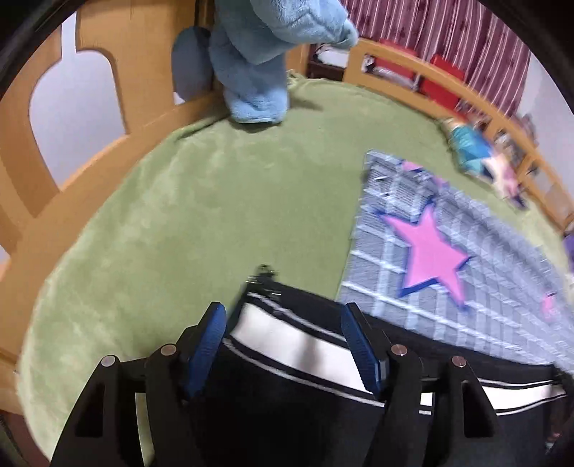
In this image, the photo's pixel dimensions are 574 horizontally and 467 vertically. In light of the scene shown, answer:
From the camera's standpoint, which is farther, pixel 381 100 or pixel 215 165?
pixel 381 100

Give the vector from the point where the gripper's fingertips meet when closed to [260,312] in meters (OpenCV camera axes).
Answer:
(-0.016, 0.010, 0.023)

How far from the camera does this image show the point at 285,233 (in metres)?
0.239

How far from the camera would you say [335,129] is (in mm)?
423

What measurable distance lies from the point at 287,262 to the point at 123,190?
244 millimetres

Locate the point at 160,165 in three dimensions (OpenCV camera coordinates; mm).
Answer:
(-183, -125, 275)

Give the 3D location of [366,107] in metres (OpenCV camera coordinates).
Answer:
(0.267, -0.455, 0.562)

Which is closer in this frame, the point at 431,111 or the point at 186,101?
the point at 186,101

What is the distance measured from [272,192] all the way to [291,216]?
0.046 meters

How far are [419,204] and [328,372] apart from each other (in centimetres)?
27.9

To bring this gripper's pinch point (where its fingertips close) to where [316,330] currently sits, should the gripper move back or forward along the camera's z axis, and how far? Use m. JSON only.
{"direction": "forward", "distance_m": 0.023}

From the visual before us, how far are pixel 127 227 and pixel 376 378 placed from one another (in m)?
0.272

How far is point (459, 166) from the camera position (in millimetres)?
437

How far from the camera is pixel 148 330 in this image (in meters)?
0.155

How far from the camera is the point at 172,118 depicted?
1.008 feet

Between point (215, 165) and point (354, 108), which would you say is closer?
point (215, 165)

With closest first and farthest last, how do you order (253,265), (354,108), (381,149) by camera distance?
(253,265) < (381,149) < (354,108)

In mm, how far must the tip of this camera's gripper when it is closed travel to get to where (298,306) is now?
33

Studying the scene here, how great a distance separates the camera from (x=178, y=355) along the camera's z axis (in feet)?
0.227

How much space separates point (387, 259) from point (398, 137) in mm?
437

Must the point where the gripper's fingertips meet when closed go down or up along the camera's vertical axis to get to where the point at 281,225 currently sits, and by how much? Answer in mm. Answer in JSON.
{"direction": "up", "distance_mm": 62}

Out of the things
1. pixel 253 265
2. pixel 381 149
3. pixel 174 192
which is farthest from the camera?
pixel 381 149

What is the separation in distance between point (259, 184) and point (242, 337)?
0.202 meters

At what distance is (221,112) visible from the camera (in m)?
0.380

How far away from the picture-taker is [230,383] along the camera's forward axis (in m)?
0.127

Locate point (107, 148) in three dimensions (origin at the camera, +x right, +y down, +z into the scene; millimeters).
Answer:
(-256, -148, 219)

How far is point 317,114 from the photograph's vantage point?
0.467 m
